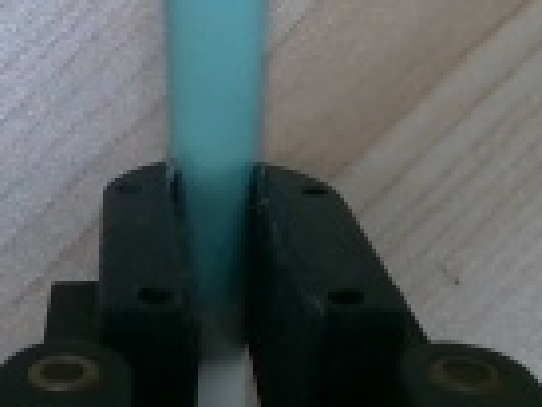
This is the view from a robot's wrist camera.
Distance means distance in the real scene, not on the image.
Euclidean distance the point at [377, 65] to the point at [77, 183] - 4.1 centimetres
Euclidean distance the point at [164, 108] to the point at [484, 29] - 4.3 centimetres
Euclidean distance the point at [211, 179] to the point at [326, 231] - 1.6 centimetres
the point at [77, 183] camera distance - 10.9 centimetres
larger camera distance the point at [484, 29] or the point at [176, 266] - the point at [484, 29]
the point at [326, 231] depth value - 8.5 centimetres
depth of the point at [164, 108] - 10.0 centimetres
